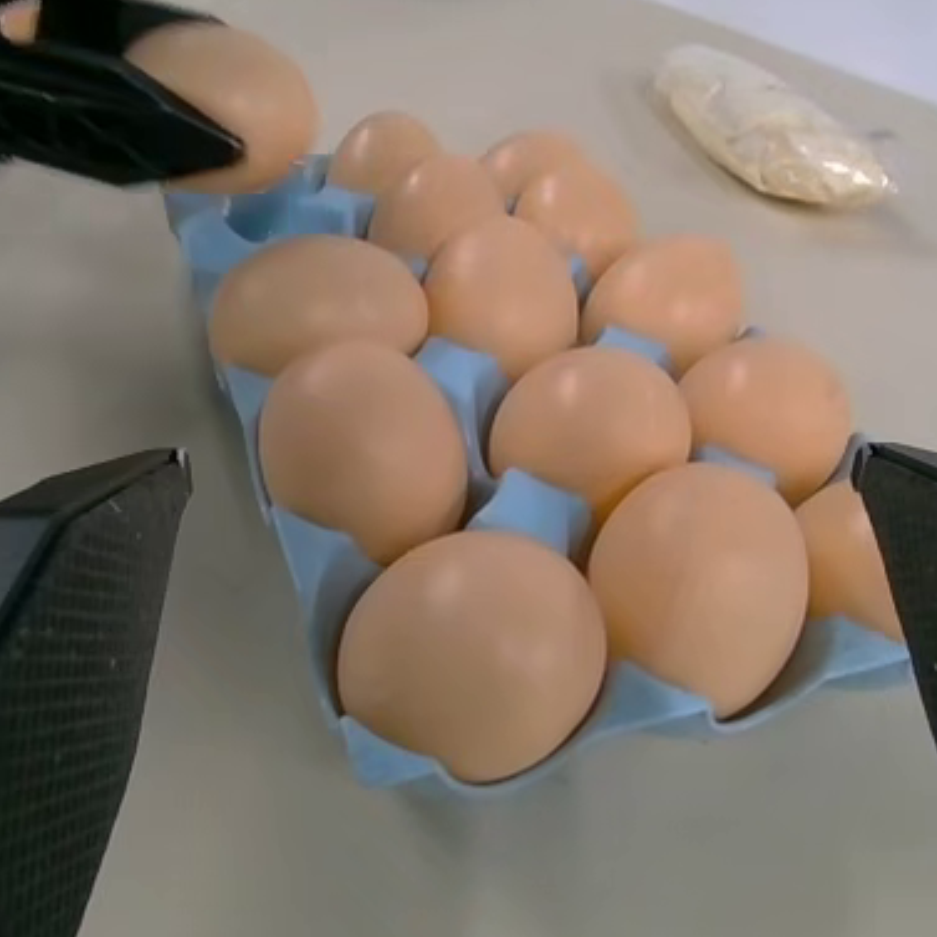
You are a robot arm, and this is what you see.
Prompt: Suppose someone pokes the light blue moulded egg carton near column 838, row 654 so it slides left in the picture; does it go toward the centre or away from the centre of the frame?
Response: Toward the centre

Prompt: If the robot shifts sideways to the camera's left, does it go toward or away from the light blue moulded egg carton near column 838, row 654?
Response: Away from

